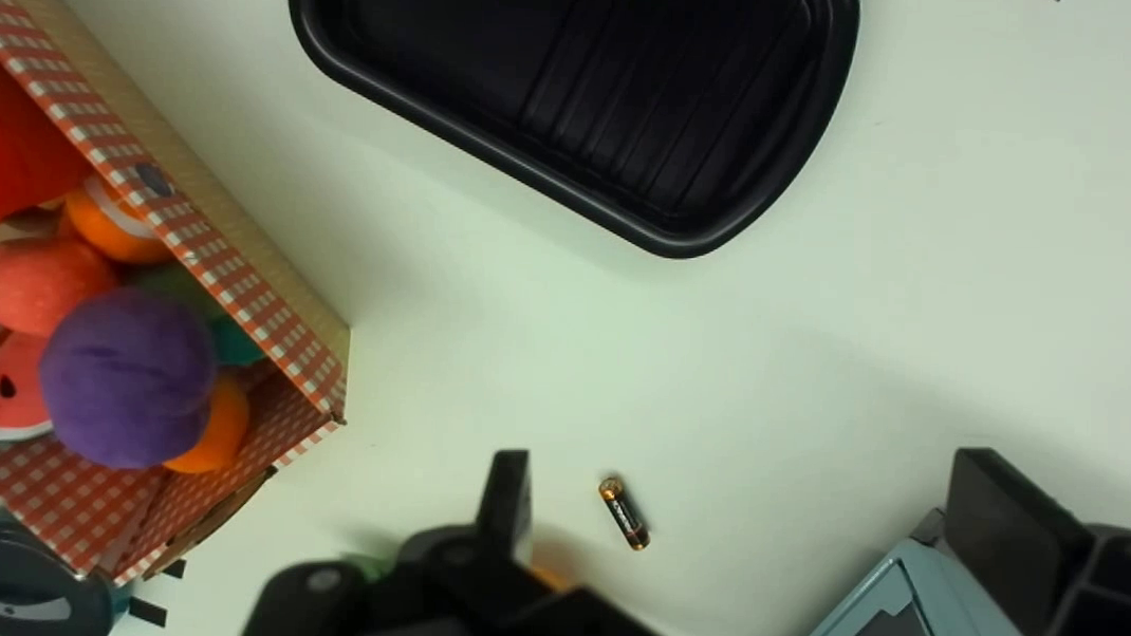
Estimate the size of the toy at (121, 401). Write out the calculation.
Real span ≈ 7.5 cm
Edges: (101, 463), (155, 297)
Span in pixels = √((155 - 101)² + (463 - 297)²) = 175 px
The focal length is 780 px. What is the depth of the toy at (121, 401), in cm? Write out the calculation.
Distance = focal length × real span / span in pixels = 780 × 7.5 / 175 = 33.4 cm
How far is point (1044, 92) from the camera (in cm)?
37.2
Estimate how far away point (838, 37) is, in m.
0.350
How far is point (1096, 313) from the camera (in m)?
0.417
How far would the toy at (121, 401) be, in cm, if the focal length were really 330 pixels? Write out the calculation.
Distance = focal length × real span / span in pixels = 330 × 7.5 / 175 = 14.1 cm
